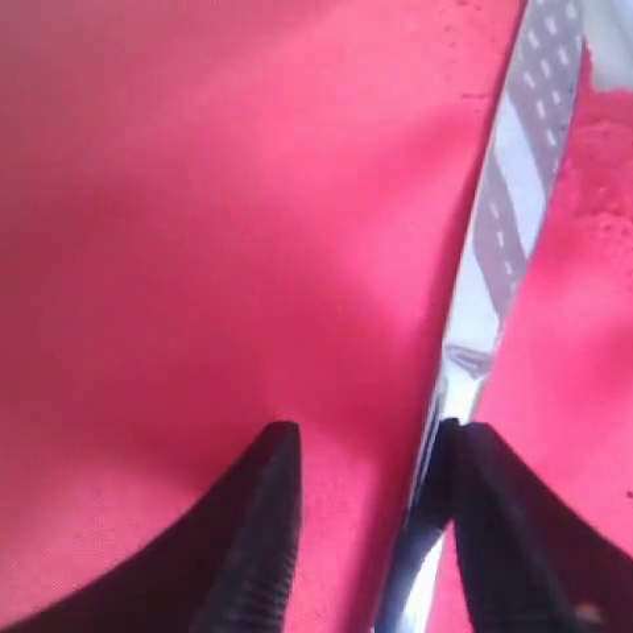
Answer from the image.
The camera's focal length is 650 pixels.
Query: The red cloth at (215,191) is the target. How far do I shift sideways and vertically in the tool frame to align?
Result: 31 mm left and 45 mm up
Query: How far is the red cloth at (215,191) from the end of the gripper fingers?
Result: 62 mm
